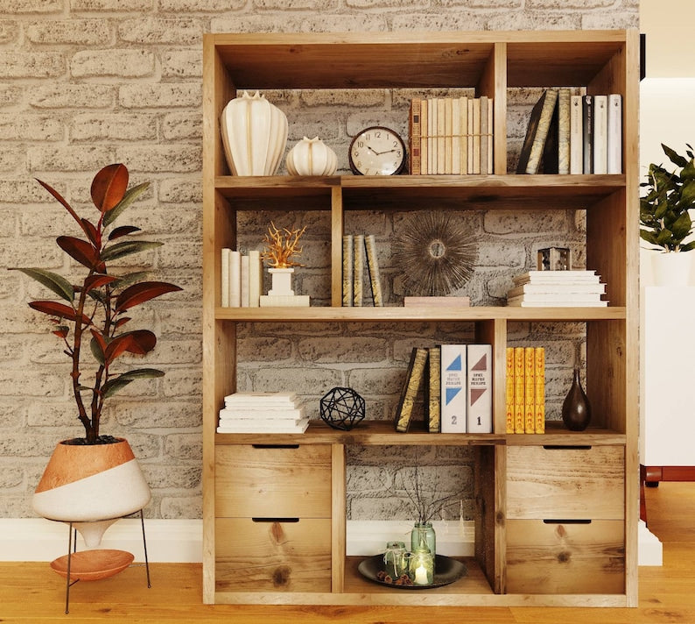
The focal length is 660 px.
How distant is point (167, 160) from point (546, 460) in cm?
162

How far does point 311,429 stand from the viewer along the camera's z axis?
2.08 meters

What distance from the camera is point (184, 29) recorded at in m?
2.35

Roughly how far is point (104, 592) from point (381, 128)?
1665mm

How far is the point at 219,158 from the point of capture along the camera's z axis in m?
2.01

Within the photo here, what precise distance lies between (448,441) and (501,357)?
0.29m

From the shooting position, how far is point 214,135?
1.94 meters

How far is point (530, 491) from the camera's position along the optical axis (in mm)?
1920

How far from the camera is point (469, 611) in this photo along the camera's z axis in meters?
1.89

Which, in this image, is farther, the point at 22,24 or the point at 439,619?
the point at 22,24

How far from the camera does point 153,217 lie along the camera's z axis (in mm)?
2354

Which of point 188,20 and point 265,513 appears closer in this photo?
point 265,513

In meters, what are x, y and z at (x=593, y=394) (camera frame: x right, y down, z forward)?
(0.83, 0.28, 2.23)

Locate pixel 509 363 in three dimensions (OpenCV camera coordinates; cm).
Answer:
(48, 15, 196)

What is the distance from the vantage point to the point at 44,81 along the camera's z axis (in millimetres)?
2367

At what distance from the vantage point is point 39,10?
7.77 ft

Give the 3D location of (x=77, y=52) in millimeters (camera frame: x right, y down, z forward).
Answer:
(-967, -929, 2365)

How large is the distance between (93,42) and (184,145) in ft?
1.62

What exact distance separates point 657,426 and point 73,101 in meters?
2.47

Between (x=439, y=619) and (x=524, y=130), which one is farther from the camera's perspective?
(x=524, y=130)

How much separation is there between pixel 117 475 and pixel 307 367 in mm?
733
